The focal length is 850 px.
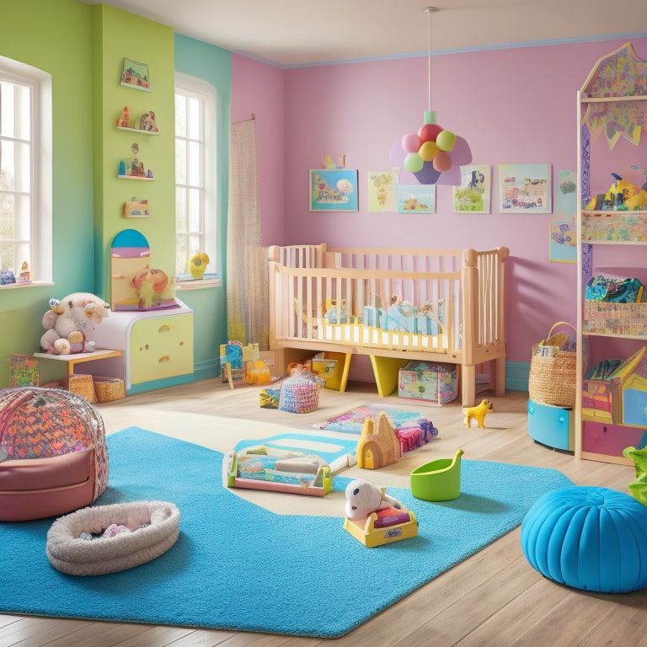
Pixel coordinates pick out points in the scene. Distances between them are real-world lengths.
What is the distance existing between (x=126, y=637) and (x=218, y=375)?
12.8ft

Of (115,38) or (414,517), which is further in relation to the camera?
(115,38)

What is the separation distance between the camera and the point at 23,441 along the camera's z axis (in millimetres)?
3234

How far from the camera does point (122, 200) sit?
5164 mm

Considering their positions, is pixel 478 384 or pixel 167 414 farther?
pixel 478 384

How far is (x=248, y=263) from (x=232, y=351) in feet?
2.50

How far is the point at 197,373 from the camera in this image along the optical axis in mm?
5848

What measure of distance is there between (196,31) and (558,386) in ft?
10.6

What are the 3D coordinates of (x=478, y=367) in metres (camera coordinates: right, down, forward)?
(1.05, 0.30, 5.78)

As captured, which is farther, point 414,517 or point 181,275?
point 181,275

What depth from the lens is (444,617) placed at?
7.57ft

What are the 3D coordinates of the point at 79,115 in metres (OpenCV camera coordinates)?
(-1.42, -1.21, 4.95)

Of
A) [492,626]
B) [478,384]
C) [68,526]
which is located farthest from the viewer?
[478,384]

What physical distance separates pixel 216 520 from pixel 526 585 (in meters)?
1.11

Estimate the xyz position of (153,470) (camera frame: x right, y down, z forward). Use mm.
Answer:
(-725, 628, 3629)

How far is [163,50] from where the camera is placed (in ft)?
17.5

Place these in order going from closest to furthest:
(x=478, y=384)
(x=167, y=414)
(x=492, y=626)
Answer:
(x=492, y=626) < (x=167, y=414) < (x=478, y=384)

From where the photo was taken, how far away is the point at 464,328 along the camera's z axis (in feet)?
16.3

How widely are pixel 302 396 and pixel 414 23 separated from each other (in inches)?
91.5

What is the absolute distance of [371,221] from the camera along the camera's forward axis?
621cm

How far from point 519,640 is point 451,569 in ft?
1.60

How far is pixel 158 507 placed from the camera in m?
2.87

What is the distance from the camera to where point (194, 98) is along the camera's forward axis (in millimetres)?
5844
